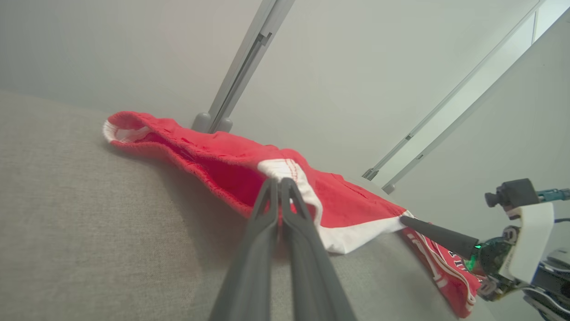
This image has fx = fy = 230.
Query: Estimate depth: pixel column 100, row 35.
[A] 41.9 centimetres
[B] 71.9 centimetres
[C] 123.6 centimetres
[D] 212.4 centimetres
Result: [A]
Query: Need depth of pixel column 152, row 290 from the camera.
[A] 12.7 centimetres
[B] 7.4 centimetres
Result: [A]
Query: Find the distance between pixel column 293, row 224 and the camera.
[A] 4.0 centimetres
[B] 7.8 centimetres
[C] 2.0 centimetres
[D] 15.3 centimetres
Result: [B]
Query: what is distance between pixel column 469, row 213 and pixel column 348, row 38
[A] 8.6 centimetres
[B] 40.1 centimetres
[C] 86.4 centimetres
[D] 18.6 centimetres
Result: [C]
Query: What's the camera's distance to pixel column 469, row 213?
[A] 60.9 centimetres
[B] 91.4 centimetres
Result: [B]
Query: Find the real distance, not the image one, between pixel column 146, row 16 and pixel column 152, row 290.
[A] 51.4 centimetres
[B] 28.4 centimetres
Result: [A]
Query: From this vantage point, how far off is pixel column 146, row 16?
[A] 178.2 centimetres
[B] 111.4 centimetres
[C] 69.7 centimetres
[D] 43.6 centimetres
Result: [D]
